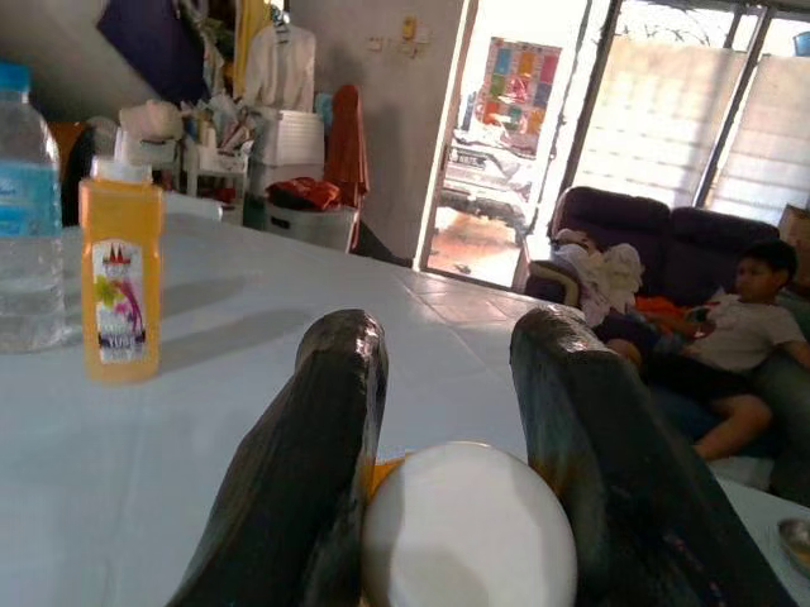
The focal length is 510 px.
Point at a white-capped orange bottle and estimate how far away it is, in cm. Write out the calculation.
Position in the image: (122, 205)
Edge pixels: (121, 163), (121, 382)
Span in pixels = 382 − 163 = 219 px
Actual span ≈ 16.2 cm
Depth = focal length × actual span ÷ span in pixels = 510 × 16.2 ÷ 219 = 37.7 cm
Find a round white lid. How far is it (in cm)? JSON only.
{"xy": [110, 170], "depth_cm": 34.7}
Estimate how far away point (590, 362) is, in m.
0.072
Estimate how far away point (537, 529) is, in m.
0.063
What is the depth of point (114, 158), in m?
0.349
